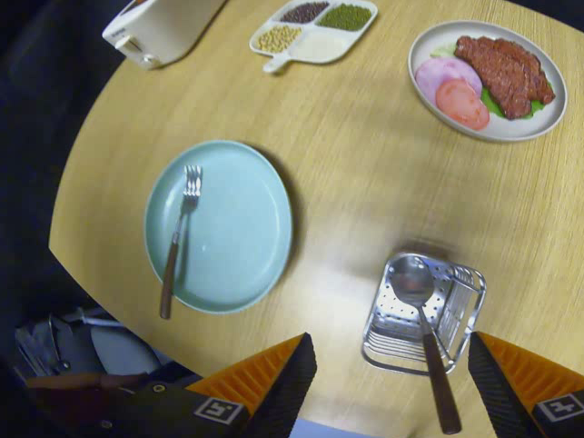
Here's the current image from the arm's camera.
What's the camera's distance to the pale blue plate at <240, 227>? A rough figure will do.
Maybe 0.33 meters.

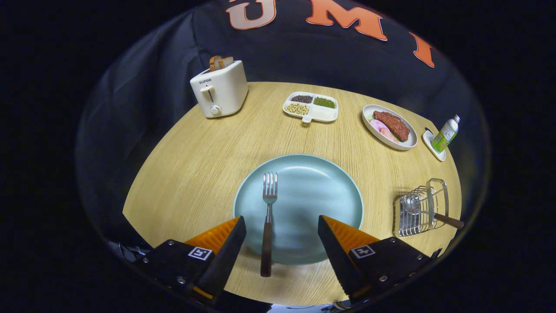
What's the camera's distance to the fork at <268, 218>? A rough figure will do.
Maybe 0.20 meters.

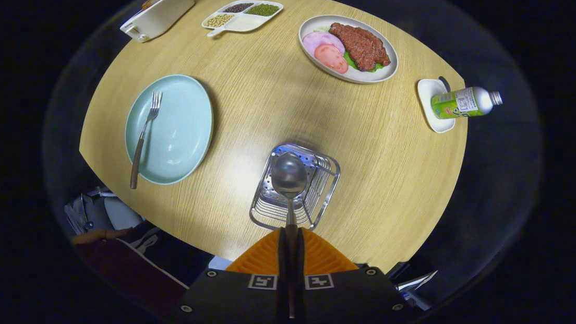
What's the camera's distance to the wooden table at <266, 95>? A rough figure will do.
Maybe 0.25 meters.

